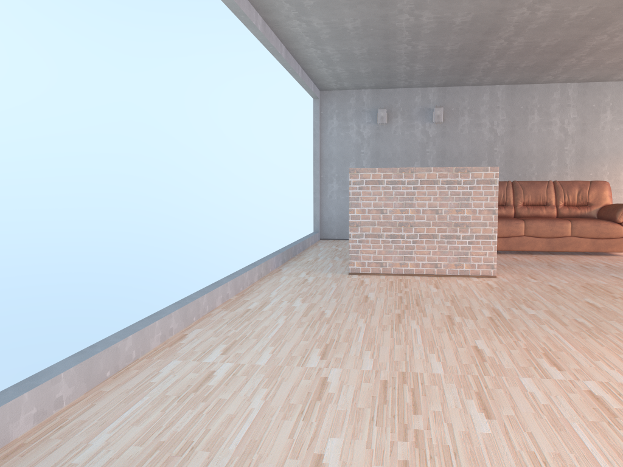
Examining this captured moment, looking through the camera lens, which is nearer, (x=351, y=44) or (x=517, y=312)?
(x=517, y=312)

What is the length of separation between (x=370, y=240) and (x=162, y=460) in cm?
383

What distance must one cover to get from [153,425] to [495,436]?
121 centimetres

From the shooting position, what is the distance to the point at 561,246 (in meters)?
6.86

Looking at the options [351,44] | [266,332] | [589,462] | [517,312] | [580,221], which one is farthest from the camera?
[580,221]

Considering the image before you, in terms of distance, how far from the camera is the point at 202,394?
2.24 meters

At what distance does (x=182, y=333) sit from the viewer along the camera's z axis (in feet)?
10.5

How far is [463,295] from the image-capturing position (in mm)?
4324

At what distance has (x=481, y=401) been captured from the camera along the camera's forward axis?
7.09 feet

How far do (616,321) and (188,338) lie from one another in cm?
268

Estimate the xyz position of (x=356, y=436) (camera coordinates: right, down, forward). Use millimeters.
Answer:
(154, 700, 1855)

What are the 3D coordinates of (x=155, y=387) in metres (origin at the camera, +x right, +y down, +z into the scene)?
(-0.67, 0.66, 2.32)

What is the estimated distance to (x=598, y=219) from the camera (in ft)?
23.3

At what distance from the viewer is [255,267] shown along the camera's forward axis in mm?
4976

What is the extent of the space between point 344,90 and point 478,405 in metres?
7.37

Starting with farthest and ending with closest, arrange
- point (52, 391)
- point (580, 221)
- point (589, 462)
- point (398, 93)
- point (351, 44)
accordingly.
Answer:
point (398, 93)
point (580, 221)
point (351, 44)
point (52, 391)
point (589, 462)

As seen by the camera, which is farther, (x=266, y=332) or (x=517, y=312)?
(x=517, y=312)

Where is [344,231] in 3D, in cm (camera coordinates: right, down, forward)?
(55, -3, 903)

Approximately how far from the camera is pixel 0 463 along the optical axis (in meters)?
1.68

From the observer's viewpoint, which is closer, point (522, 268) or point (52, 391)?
point (52, 391)

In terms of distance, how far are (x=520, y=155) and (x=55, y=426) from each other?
26.3ft

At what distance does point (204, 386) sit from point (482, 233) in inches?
140

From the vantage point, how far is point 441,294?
4.35 metres
